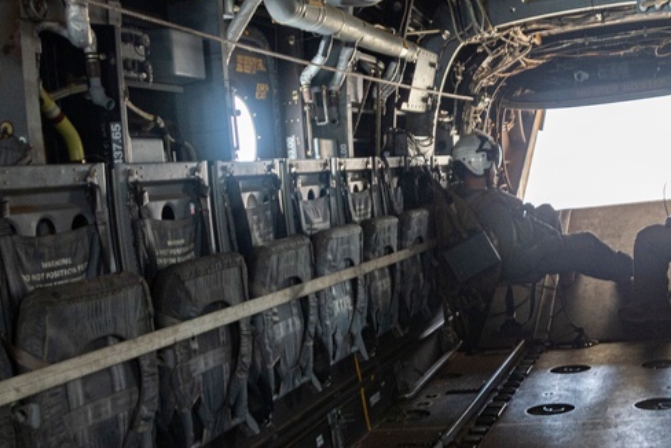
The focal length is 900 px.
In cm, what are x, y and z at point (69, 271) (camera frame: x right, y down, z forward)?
(-114, 21, 407)

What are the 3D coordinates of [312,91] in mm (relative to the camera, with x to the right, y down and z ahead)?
(-188, -1194, 8297)

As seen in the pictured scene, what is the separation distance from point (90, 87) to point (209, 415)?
191cm

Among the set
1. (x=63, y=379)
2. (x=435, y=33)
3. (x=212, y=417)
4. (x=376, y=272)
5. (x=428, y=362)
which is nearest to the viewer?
(x=63, y=379)

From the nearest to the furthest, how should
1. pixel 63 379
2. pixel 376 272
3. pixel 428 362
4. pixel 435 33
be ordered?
pixel 63 379 < pixel 376 272 < pixel 428 362 < pixel 435 33

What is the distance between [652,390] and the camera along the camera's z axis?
724 cm

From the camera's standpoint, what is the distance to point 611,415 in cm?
668

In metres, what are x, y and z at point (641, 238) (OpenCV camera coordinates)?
(3.27, 0.15, 9.30)

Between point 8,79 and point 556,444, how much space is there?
4.18 metres

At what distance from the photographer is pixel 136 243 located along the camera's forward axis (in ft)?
15.1

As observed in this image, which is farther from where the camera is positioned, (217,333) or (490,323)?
(490,323)

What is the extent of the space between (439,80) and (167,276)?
6684mm

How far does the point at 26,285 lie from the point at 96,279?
35 centimetres

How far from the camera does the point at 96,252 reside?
4.25m

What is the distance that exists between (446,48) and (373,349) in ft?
14.6

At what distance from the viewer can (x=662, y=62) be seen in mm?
14324

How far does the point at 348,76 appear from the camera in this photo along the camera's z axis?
867 centimetres

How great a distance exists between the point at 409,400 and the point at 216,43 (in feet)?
11.3

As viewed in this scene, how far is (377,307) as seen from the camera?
7435mm

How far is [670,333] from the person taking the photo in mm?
9184

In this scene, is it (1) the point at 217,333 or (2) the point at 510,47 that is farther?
(2) the point at 510,47

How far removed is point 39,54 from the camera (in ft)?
14.9

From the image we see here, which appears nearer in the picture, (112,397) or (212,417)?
(112,397)
